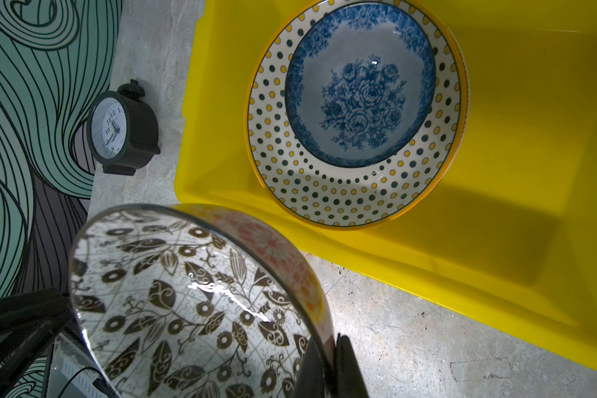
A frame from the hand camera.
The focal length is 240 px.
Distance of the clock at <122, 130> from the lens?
Estimated at 35.8 centimeters.

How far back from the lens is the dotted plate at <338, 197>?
Estimated at 24.8 centimeters.

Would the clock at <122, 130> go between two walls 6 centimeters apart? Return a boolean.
False

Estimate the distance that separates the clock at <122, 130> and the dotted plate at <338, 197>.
Just about 35.1 centimeters.

